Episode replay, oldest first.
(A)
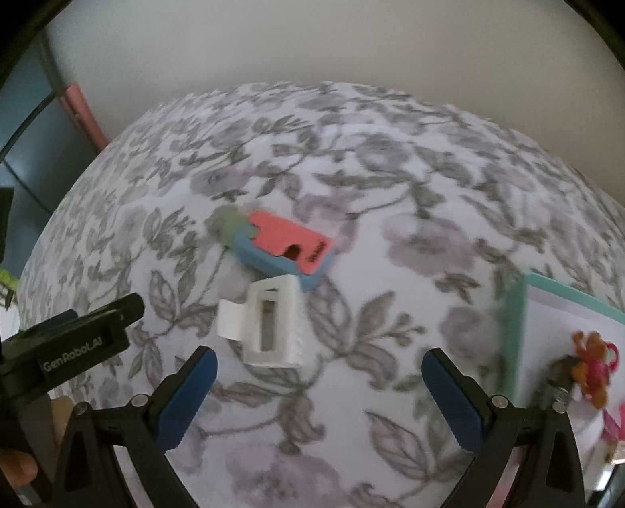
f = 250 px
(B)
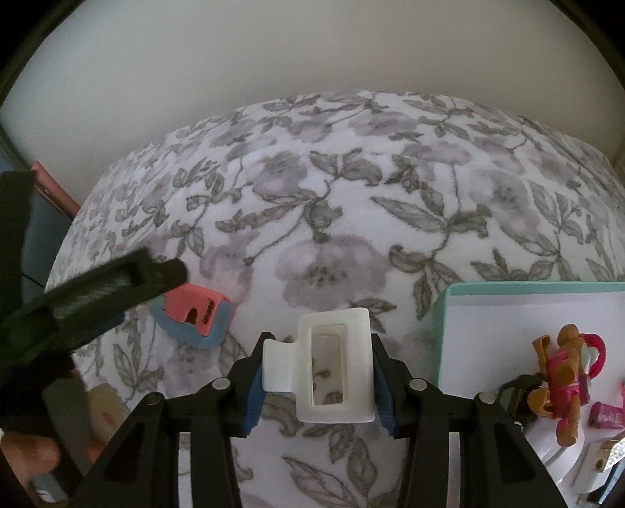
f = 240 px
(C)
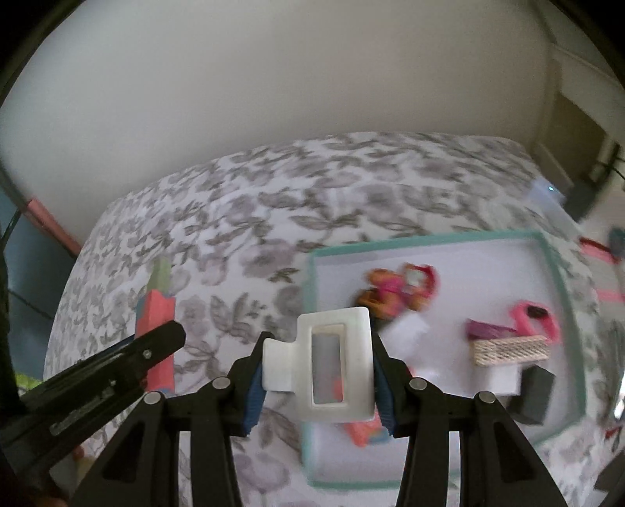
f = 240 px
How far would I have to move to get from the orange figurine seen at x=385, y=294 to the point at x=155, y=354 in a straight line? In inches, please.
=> ~6.7 inches
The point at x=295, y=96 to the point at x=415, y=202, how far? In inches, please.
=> ~12.9 inches
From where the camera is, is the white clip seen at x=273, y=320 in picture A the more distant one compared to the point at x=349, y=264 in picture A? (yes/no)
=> No
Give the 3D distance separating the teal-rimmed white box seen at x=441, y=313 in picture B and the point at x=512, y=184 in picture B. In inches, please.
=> ~6.2 inches
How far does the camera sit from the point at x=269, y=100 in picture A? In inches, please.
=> ~13.8 inches
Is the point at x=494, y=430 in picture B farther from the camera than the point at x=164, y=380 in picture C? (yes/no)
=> No
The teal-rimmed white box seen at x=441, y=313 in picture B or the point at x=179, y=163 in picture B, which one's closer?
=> The teal-rimmed white box seen at x=441, y=313 in picture B
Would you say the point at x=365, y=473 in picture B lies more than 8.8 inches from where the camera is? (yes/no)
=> No
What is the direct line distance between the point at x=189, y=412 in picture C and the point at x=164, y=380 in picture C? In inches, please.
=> ~2.7 inches
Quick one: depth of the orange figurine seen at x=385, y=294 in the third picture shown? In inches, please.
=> ~7.6 inches
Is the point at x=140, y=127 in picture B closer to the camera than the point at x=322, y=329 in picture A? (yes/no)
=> No
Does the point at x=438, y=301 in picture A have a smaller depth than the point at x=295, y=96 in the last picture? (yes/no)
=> Yes
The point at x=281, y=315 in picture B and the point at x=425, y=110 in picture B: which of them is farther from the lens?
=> The point at x=425, y=110 in picture B
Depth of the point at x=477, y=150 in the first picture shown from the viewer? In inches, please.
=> ~9.0 inches
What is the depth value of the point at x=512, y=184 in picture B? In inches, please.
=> ~6.0 inches
